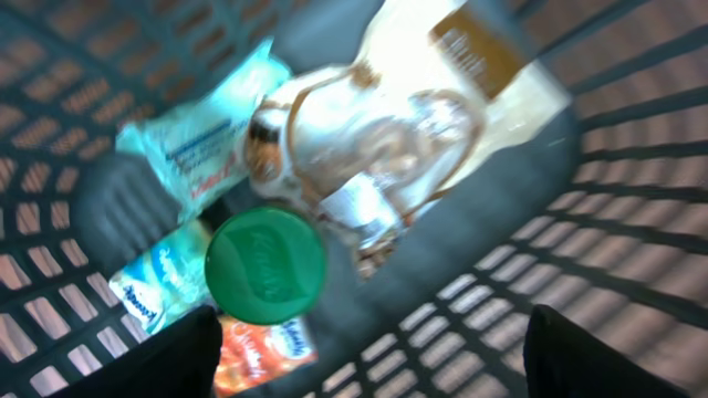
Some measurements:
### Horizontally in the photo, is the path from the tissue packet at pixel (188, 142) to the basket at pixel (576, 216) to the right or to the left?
right

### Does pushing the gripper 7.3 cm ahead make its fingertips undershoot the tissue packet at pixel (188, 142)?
yes

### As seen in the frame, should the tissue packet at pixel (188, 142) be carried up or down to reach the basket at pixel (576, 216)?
down

